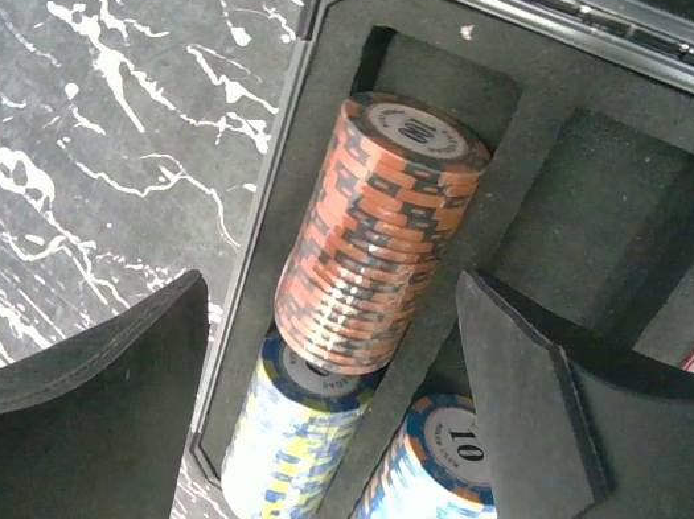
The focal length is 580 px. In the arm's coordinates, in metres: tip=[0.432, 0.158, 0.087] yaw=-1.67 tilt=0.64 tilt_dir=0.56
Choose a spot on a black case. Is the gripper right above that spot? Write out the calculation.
Black case: at (669, 79)
Where the gripper would land: (334, 281)
Offset right in the picture ~ 0.069 m
Offset up in the picture ~ 0.053 m
Picture right, in the arm's axes = (cos(yaw), sin(yaw)) = (cos(-1.67), sin(-1.67)) = (-0.099, -0.995)
Picture up, in the arm's axes = (-sin(yaw), cos(yaw)) = (0.995, -0.099)
Move = offset right * picture right + offset up * picture up = 0.069 * (-0.099, -0.995) + 0.053 * (0.995, -0.099) = (0.046, -0.074) m
Goal = tip + move = (0.432, 0.158) + (0.046, -0.074) = (0.478, 0.084) m
Length of the move = sqrt(0.046**2 + (-0.074)**2) = 0.087 m
Lined up (within 0.02 m)? 0.087 >= 0.02, so no
